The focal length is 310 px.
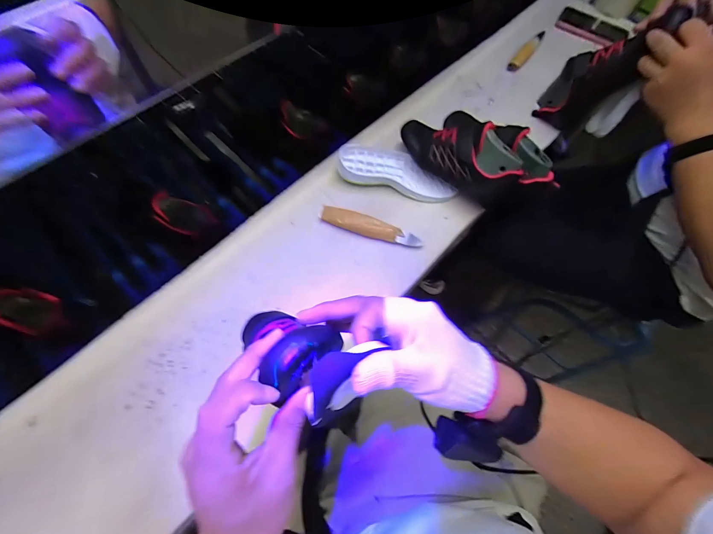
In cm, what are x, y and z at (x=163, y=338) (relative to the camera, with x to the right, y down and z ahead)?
(-26.4, 9.8, 41.9)

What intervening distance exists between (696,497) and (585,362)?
34.50 inches

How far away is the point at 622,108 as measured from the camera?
0.549 meters

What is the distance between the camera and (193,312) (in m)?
0.433

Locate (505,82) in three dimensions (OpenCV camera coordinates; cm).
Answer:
(31.9, -39.5, 65.8)

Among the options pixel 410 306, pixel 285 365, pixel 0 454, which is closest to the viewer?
pixel 285 365

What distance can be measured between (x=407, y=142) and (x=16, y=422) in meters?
0.652

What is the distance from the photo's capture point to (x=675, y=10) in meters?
0.440

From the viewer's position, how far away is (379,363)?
22.3 centimetres

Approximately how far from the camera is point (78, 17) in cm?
39.5

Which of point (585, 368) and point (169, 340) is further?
point (585, 368)

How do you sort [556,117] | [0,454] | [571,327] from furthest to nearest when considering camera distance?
[571,327], [556,117], [0,454]

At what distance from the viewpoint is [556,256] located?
34.08 inches

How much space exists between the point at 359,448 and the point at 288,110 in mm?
604

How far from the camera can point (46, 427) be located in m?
0.374

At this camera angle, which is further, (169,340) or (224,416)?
(169,340)

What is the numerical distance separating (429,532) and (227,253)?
0.443m

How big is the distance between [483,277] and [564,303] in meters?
0.299

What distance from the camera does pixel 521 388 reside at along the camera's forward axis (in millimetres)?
269

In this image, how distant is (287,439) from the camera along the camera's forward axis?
22.5 cm

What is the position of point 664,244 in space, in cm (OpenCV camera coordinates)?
(56.5, -4.1, 56.3)

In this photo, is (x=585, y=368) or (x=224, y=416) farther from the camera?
(x=585, y=368)

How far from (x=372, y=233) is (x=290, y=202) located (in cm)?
15.3
